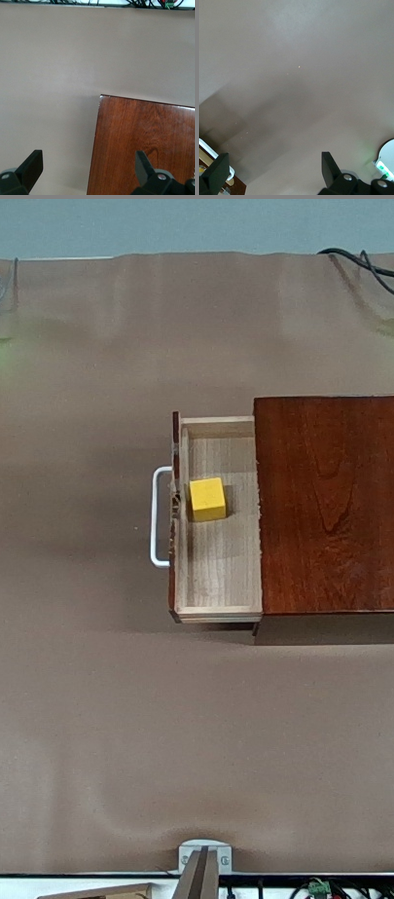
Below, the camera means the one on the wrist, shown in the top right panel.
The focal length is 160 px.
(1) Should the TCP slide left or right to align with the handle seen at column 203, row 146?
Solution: left
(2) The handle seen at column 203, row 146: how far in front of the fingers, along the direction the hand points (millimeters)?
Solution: 272
